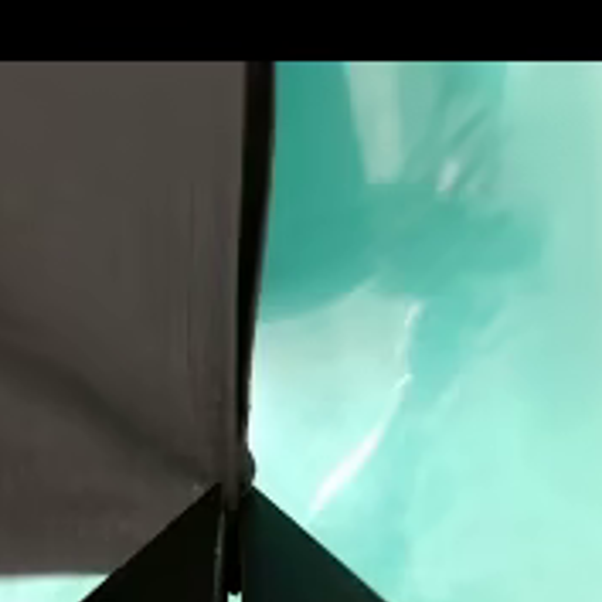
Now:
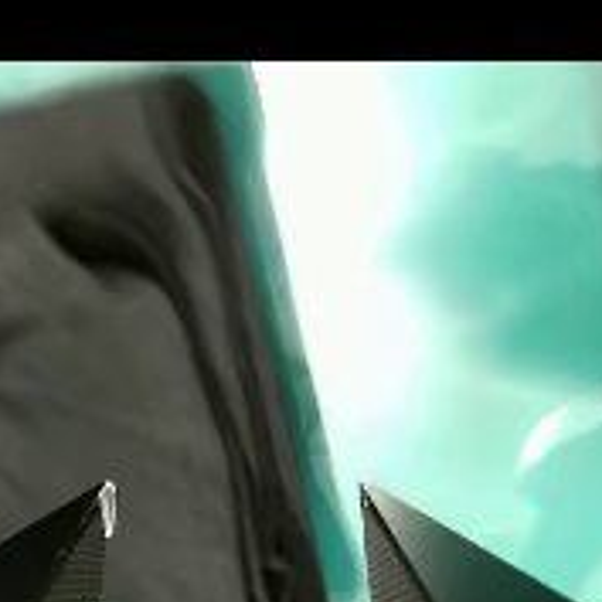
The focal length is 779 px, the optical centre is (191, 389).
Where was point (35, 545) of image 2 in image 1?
on the gripper
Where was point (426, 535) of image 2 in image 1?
on the gripper
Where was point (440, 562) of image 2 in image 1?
on the gripper
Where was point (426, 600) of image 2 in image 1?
on the gripper
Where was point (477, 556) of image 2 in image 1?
on the gripper
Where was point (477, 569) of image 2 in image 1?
on the gripper
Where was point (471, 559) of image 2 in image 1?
on the gripper
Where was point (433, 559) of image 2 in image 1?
on the gripper
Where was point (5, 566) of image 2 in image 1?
on the gripper
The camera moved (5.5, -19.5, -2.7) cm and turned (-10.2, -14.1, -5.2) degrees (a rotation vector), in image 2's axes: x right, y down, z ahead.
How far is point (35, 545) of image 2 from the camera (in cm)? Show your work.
Same point in image 1: it moves with the camera, so can't triangulate
Estimated depth ≈ 13.2 cm
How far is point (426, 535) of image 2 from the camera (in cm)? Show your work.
Same point in image 1: it moves with the camera, so can't triangulate
Estimated depth ≈ 14.0 cm
